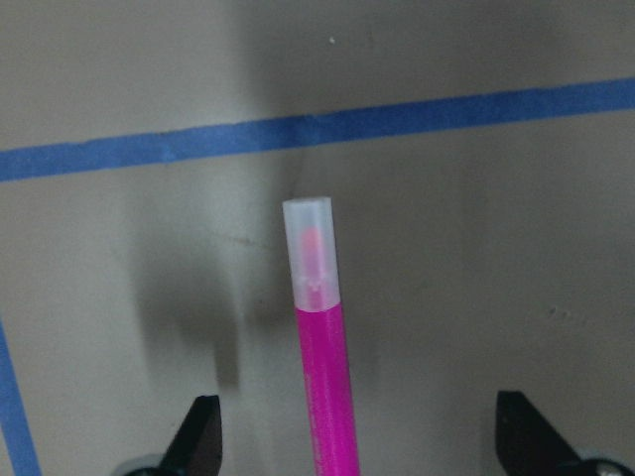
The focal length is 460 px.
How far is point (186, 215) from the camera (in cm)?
15.8
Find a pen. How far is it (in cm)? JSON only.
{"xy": [308, 215], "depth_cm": 14.7}
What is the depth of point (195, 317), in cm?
16.7
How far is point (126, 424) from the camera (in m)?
0.177
